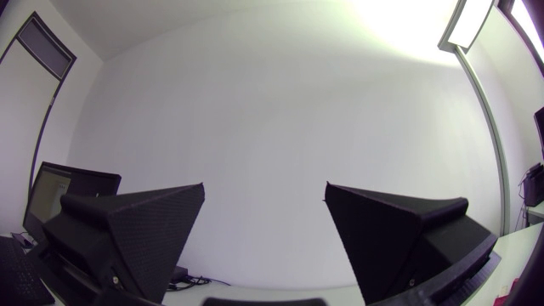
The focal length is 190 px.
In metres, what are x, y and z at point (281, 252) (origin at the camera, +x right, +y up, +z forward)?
(0.078, -0.475, 0.700)

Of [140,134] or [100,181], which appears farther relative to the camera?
[140,134]

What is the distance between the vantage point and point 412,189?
2.204 feet

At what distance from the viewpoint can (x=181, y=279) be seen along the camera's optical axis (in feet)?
2.05

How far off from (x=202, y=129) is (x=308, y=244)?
749 mm

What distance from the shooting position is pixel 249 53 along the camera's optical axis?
1.08 meters

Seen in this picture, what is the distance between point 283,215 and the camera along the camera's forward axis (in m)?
0.76

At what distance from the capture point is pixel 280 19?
1.12 m

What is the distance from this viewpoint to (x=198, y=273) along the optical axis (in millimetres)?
720

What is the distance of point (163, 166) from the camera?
94.3cm

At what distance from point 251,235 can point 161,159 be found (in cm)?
62.8

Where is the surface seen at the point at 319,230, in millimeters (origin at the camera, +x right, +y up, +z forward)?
(231, -379, 706)

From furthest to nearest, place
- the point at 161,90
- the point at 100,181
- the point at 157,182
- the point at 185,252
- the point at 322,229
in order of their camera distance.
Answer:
the point at 161,90
the point at 157,182
the point at 185,252
the point at 322,229
the point at 100,181

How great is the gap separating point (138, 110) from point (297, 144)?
1.08m

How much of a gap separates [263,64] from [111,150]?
1.21 meters

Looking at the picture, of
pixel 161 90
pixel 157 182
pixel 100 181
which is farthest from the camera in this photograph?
pixel 161 90

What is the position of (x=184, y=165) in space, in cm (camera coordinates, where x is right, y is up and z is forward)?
(-40.1, -13.7, 92.0)

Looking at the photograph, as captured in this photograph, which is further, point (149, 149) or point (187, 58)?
point (187, 58)

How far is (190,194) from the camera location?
0.09 m

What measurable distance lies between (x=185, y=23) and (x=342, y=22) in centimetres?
112.3

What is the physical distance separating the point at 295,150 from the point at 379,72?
0.67 m

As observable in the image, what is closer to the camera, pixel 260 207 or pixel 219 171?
pixel 260 207

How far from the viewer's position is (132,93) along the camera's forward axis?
1.24m
